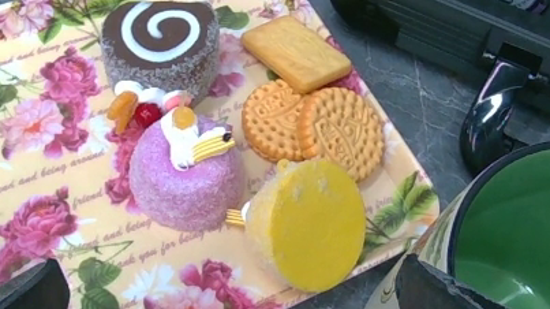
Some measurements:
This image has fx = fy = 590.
To make the yellow biscuit located at (306, 222) bump the pink cake located at (190, 177) by a sideways shove, should the shove go rightward or leftward, as the camera sees it? Leftward
Want the swirl cake located at (157, 38) farther from the image centre? Push it from which side, right or left? Right
Reading the picture downward from its upper edge, which comes last, the swirl cake located at (157, 38) or the pink cake located at (190, 177)? The pink cake
Which side of the frame should the arm head for if it wants to touch the pink cake located at (190, 177): right or left? Left
